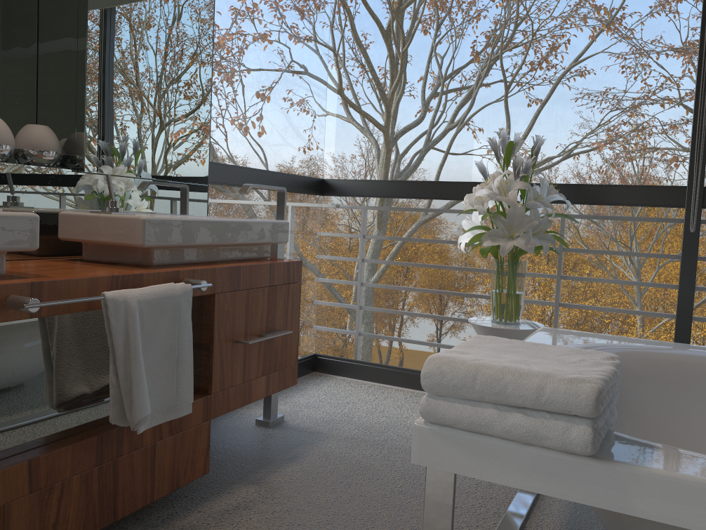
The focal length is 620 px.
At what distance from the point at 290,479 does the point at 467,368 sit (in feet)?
3.85

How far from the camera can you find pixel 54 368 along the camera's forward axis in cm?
149

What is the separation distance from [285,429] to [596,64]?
3.67 metres

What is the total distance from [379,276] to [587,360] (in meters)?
15.1

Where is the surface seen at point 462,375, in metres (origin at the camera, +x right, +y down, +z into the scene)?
(0.20, 0.20, 1.11)

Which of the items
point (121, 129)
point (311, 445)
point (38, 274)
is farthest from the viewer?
point (311, 445)

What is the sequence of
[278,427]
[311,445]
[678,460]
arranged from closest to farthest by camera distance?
[678,460] < [311,445] < [278,427]

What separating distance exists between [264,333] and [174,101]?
0.94m

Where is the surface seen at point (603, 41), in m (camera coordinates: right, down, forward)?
(1.85, -1.65, 4.57)

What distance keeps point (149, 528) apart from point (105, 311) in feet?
2.18

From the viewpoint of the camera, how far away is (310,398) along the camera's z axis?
3.01 metres

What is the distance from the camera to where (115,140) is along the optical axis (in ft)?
6.86

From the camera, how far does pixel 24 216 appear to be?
1.40 metres

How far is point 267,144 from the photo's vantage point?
5320mm

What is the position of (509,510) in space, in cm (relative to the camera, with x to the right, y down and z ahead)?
(47, 74, 189)

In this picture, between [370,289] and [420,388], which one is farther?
[370,289]

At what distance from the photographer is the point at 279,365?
229 centimetres

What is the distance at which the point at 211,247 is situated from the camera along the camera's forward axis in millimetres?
2060

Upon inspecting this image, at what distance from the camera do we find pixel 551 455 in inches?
42.1

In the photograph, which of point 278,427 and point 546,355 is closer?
point 546,355

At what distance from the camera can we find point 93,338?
1.59 metres

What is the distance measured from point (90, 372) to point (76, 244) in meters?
0.59
